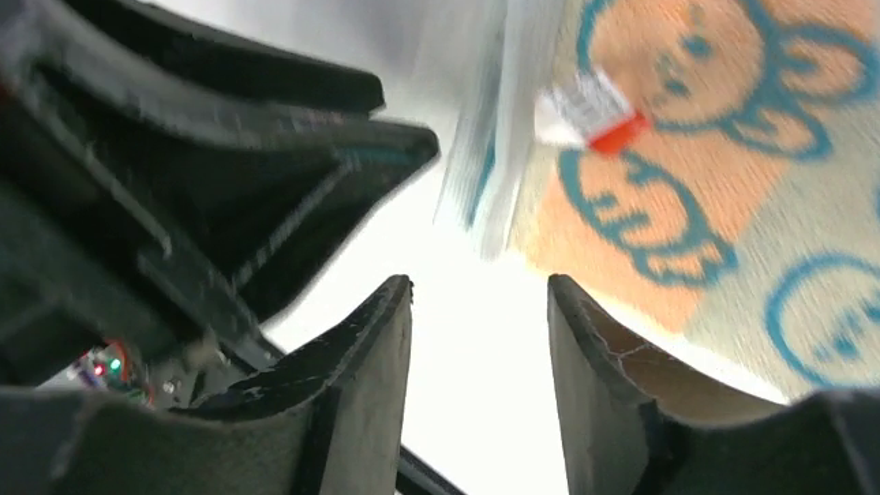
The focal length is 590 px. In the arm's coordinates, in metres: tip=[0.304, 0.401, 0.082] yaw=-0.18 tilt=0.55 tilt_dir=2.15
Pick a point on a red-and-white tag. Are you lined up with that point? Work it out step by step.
Red-and-white tag: pixel (590, 117)
Spot straight below the gripper: (556, 181)
Error right in the image ≈ 0.010 m
Error up in the image ≈ 0.026 m
Image right, in the arm's axes = (cos(yaw), sin(yaw)) = (cos(-0.18), sin(-0.18)) = (0.984, -0.179)
Image up, in the arm's axes = (-sin(yaw), cos(yaw)) = (0.179, 0.984)
Move = error right · image right + error up · image up = 0.010 · (0.984, -0.179) + 0.026 · (0.179, 0.984) = (0.014, 0.024) m
New position = tip + move = (0.304, 0.401) + (0.014, 0.024) = (0.318, 0.425) m
Distance to move = √(0.014² + 0.024²) = 0.028 m
Lined up (within 0.02 m)? 0.028 ≥ 0.02, so no
